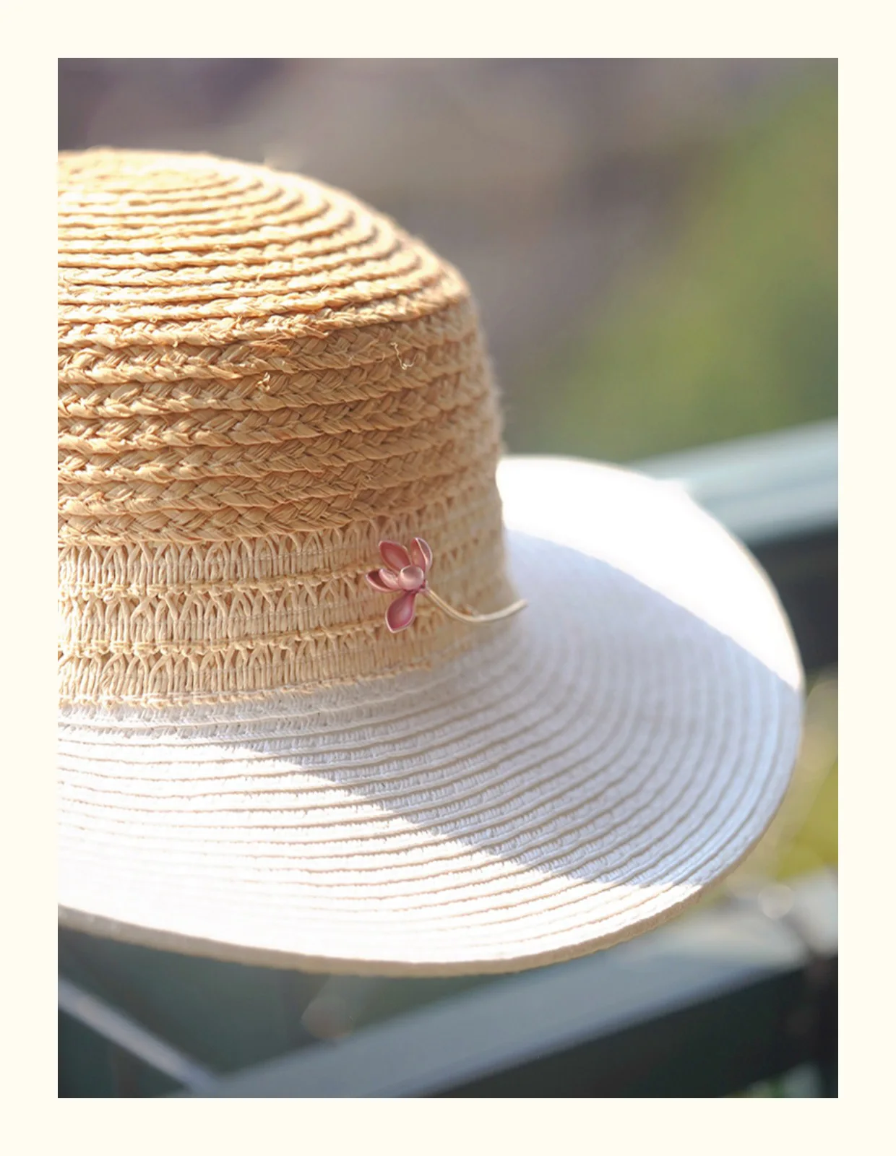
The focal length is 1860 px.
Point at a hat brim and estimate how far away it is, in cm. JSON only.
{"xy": [462, 766], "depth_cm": 49.6}
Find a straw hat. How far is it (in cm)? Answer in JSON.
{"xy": [295, 589], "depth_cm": 47.8}
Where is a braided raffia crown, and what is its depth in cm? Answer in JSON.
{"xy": [258, 433], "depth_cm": 46.2}
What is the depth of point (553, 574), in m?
0.607
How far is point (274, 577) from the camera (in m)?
0.475
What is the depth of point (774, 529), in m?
0.736
